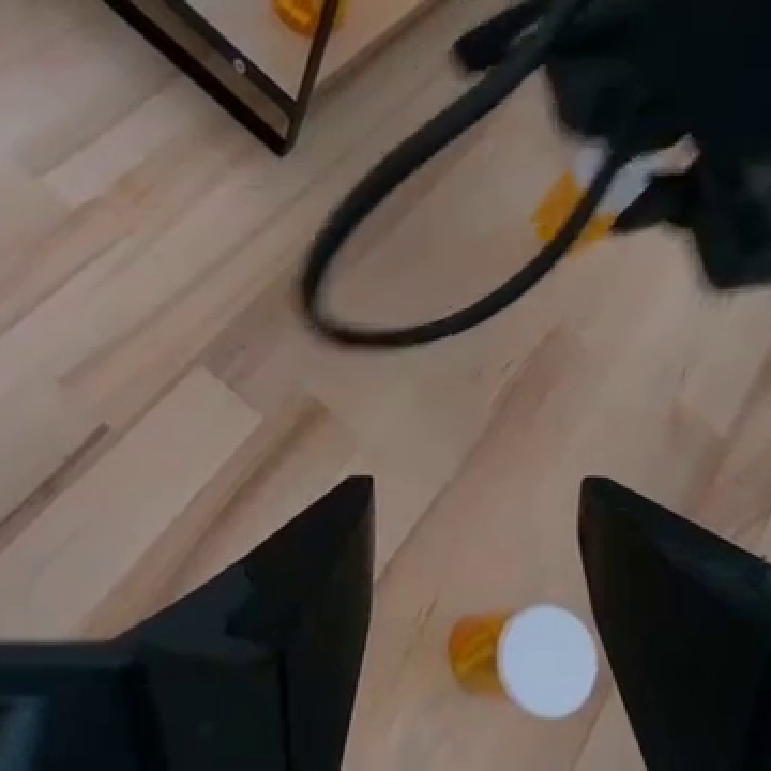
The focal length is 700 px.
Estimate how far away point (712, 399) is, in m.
0.453
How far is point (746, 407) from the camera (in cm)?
46.2
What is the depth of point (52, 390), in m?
0.313
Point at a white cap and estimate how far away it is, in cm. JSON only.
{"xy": [549, 656], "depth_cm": 29.2}
